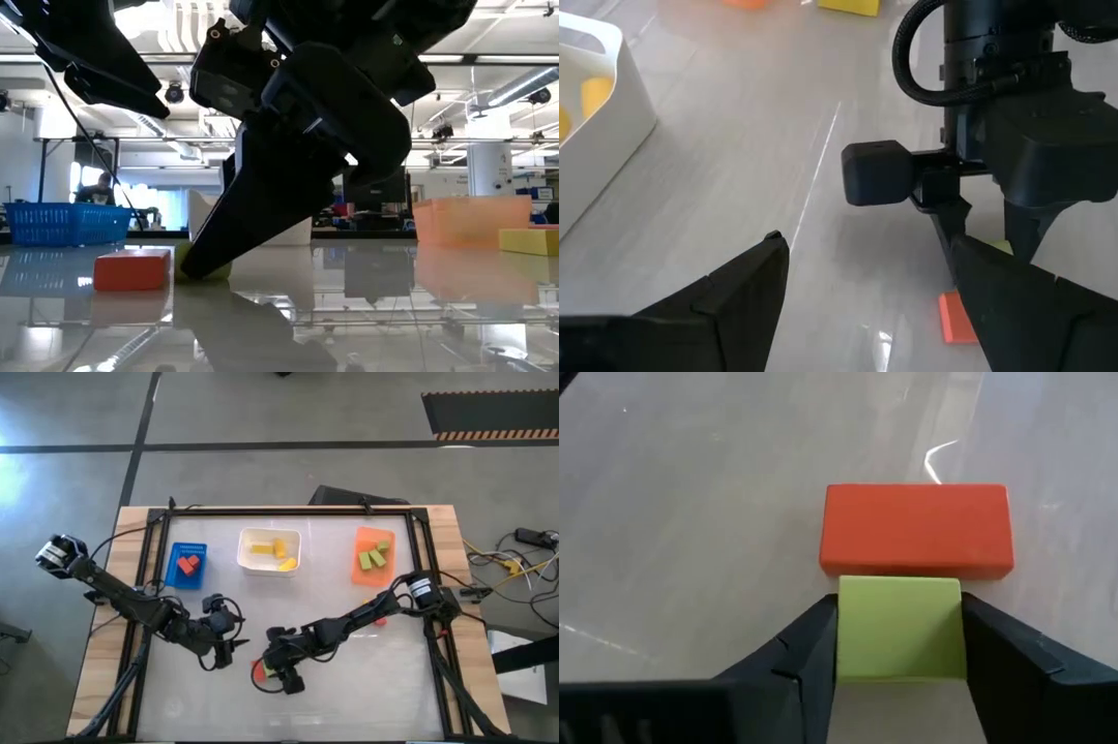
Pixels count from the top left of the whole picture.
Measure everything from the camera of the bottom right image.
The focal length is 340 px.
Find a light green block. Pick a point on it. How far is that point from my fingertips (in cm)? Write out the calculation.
Where the fingertips would meet: at (905, 613), depth ≈ 10.9 cm
Light green block: at (900, 631), depth ≈ 9.3 cm
Forward = object depth − fingertip depth = 9.3 − 10.9 = -1.6 cm
Right of the fingertips ≈ -0.3 cm
Down from the fingertips ≈ 0.3 cm
Distance = √(forward² + right² + down²) = √((-1.6)² + (-0.3)² + 0.3²) = 1.7 cm
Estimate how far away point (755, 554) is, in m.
0.118
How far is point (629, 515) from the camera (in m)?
0.128
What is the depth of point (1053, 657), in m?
0.067
